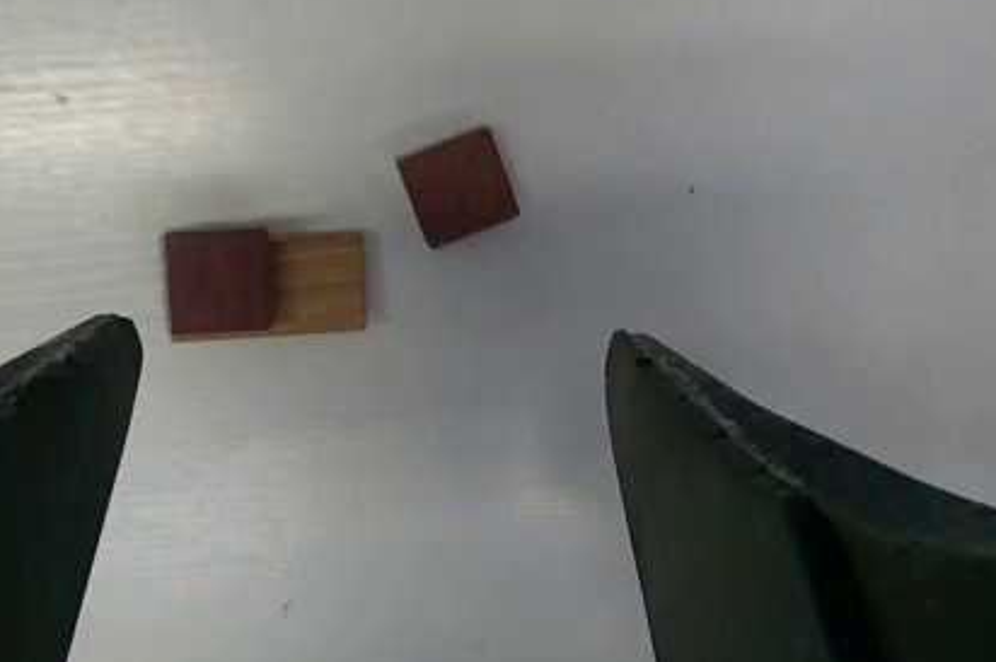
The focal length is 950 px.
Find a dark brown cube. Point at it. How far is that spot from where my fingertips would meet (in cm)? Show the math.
Where the fingertips would meet: at (364, 347), depth: about 14.9 cm
Dark brown cube: at (455, 177), depth: about 29.1 cm
Ahead = object depth - fingertip depth = 29.1 - 14.9 = 14.2 cm
Right of the fingertips: about 2.2 cm
Down from the fingertips: about -3.6 cm
Total distance = sqrt(ahead^2 + right^2 + down^2) = sqrt(14.2^2 + 2.2^2 + (-3.6)^2) = 14.8 cm
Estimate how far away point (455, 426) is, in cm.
31.6
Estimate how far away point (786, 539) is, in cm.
7.9
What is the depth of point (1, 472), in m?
0.103
